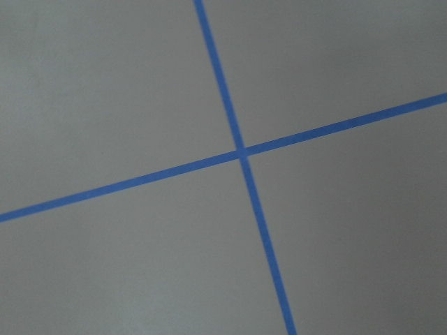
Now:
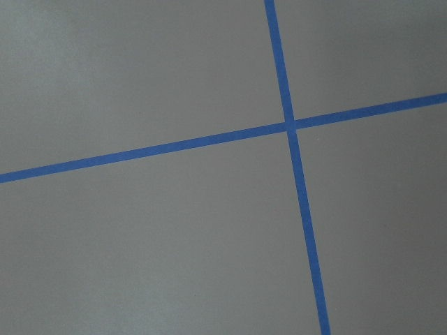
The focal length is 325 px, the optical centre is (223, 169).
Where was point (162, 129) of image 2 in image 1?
[125, 166]
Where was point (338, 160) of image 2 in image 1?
[289, 181]
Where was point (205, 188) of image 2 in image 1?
[169, 217]
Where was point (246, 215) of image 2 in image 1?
[210, 239]
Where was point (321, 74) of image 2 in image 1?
[266, 104]
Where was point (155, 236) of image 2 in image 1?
[126, 267]
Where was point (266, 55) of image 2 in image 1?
[214, 91]
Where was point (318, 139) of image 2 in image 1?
[269, 163]
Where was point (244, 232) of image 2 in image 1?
[208, 255]
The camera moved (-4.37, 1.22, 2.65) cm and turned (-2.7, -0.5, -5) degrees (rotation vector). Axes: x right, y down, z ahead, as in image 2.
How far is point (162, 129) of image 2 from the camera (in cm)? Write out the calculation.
Match in image 1: (125, 166)
Lens distortion: small
Without the rotation = (125, 166) rotated by (2.7, 0.5, 5) degrees = (129, 142)
Disparity in x = 129 − 162 = -33 px
Pixels from centre = 129 − 223 = -94 px
Depth = (focal length × move right − pixels from centre × move ahead) / disparity = (325 × (-4.37) − (-94) × 2.65) / (-33) = (-1420.25 − (-249.1)) / (-33) = -1171.15 / (-33) = 35.5 cm
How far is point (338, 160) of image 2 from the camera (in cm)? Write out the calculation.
Match in image 1: (289, 181)
Lens distortion: small
Without the rotation = (289, 181) rotated by (2.7, 0.5, 5) degrees = (291, 172)
Disparity in x = 291 − 338 = -47 px
Pixels from centre = 291 − 223 = 68 px
Depth = (focal length × move right − pixels from centre × move ahead) / disparity = (325 × (-4.37) − 68 × 2.65) / (-47) = (-1420.25 − 180.2) / (-47) = -1600.45 / (-47) = 34.1 cm
